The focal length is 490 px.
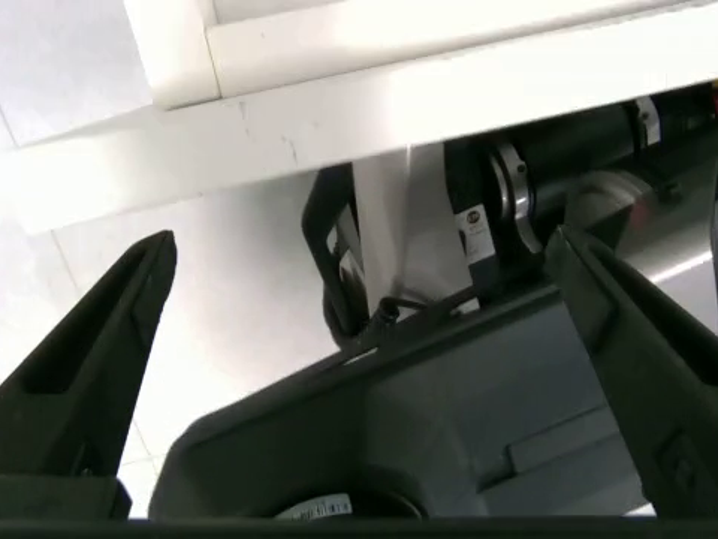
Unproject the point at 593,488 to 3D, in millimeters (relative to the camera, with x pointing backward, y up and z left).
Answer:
(-272, -120, -127)

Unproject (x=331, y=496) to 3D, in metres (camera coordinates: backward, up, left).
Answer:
(-0.245, -0.115, 0.014)

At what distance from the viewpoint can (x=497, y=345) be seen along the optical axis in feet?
0.816

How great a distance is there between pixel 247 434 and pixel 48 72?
0.616 metres

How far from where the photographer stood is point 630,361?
0.329 ft

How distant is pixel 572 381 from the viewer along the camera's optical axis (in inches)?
10.05

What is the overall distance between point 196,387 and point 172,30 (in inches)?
28.23

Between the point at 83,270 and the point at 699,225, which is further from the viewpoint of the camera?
the point at 83,270

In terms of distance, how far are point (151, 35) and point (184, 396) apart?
2.394 ft

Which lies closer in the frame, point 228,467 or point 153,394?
point 228,467

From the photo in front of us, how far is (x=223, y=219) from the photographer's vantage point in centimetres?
69.0

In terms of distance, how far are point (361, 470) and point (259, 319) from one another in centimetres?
53.5

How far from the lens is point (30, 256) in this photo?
2.091ft

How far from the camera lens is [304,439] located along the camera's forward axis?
25.5 cm

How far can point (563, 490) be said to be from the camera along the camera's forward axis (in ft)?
0.883

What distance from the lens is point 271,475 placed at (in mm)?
254

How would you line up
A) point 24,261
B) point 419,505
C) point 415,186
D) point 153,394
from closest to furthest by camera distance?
point 419,505 < point 415,186 < point 24,261 < point 153,394

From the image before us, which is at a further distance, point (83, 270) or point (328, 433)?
point (83, 270)

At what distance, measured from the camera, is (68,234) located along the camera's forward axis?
0.644 meters

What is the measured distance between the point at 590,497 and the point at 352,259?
0.325 metres

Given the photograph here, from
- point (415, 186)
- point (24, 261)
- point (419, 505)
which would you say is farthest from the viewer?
point (24, 261)

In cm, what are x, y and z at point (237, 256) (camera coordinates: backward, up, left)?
(-71.7, 1.8, 18.1)

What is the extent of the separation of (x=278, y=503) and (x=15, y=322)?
2.032ft
